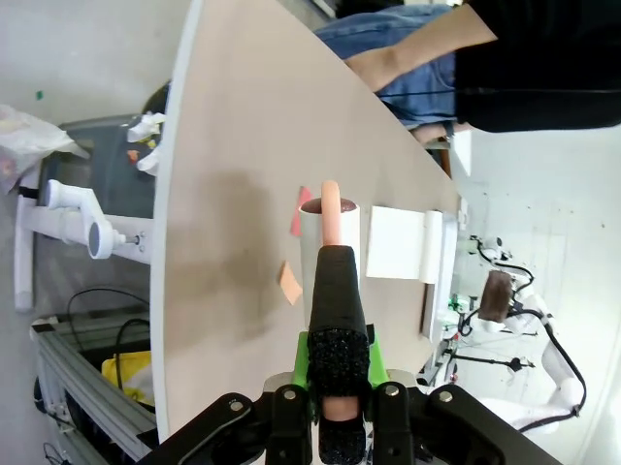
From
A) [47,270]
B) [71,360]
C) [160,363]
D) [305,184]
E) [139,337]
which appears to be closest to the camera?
[160,363]

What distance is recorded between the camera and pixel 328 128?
0.375 metres

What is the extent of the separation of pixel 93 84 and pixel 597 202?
13.851ft

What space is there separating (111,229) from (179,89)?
0.188m

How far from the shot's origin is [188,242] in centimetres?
22.8

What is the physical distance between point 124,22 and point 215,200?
107.0cm

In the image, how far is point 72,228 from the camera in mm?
469

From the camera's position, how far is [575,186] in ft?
9.857

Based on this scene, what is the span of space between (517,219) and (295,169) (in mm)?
3800

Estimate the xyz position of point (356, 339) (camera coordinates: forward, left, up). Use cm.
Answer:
(10.8, -1.5, -3.2)

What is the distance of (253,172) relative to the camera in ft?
0.912

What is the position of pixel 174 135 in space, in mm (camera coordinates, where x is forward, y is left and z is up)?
(210, 88, 67)

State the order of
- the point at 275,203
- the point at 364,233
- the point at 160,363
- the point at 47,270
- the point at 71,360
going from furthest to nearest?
1. the point at 47,270
2. the point at 71,360
3. the point at 364,233
4. the point at 275,203
5. the point at 160,363

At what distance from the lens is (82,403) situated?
0.501 meters

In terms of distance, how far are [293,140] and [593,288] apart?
3.980 meters

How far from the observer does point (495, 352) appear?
3.142 m

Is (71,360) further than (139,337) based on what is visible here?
No

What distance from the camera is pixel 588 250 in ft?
9.534

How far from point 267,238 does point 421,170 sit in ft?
1.782

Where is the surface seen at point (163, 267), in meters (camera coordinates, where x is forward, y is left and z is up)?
(0.212, 0.094, -0.019)

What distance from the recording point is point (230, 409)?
89 millimetres

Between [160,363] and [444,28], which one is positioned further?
[444,28]

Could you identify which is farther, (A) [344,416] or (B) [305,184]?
(B) [305,184]
